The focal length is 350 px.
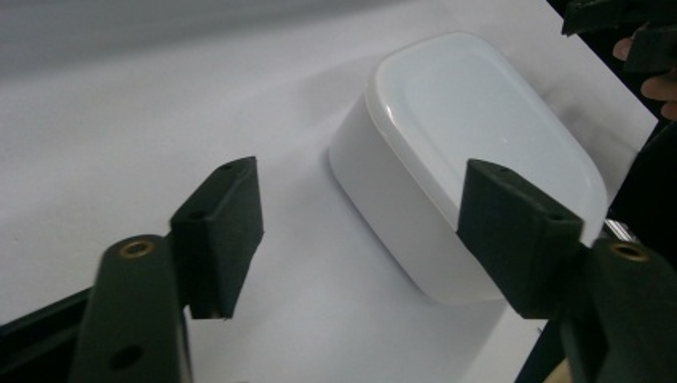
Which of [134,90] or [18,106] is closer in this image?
[18,106]

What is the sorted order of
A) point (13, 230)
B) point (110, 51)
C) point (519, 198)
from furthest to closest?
1. point (110, 51)
2. point (13, 230)
3. point (519, 198)

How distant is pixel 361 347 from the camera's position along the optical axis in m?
0.158

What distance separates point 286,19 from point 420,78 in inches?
4.77

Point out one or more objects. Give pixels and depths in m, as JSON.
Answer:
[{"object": "container", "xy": [479, 102], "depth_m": 0.169}]

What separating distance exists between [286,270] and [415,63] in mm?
113

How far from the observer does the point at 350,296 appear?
16.7 cm

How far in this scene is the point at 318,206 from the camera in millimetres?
181

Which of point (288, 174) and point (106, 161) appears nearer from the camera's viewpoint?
point (106, 161)

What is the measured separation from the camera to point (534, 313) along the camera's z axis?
0.081m

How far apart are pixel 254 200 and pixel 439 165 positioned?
76 mm

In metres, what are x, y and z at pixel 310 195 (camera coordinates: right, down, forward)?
(-0.015, 0.002, 0.181)

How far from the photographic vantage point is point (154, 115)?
163mm

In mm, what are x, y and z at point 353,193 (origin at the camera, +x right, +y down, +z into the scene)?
(8, 1, 183)

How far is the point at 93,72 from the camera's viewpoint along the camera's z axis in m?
0.160

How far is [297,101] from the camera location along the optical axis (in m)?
0.205

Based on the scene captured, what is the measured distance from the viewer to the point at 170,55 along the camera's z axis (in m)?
0.181

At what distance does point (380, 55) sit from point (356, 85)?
44 mm
